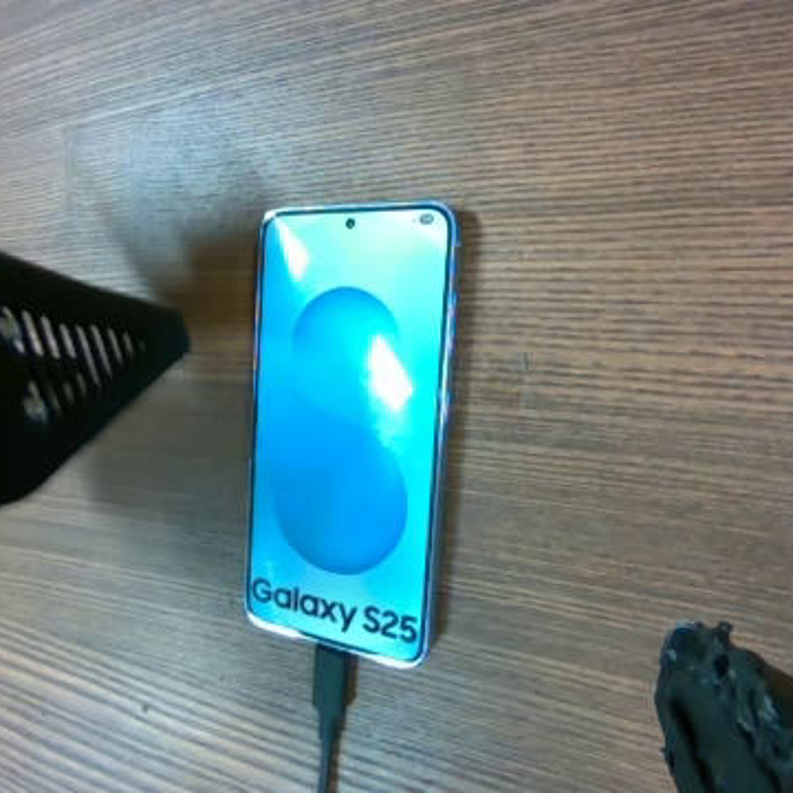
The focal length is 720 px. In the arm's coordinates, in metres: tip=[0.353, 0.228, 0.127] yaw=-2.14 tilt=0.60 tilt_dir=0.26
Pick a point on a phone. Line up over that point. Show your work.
Phone: at (355, 283)
Going straight down, the gripper lands at: (520, 495)
Gap right in the picture ≈ -0.051 m
Gap up in the picture ≈ 0.066 m
Picture right, in the arm's axes = (cos(yaw), sin(yaw)) = (cos(-2.14), sin(-2.14)) = (-0.539, -0.842)
Picture up, in the arm's axes = (-sin(yaw), cos(yaw)) = (0.842, -0.539)
Move = gap right · picture right + gap up · picture up = -0.051 · (-0.539, -0.842) + 0.066 · (0.842, -0.539) = (0.083, 0.007) m
Target = tip + move = (0.353, 0.228) + (0.083, 0.007) = (0.436, 0.235) m
Distance to move = √(0.083² + 0.007²) = 0.083 m
Lined up to begin with (within 0.02 m)? 0.083 ≥ 0.02, so no
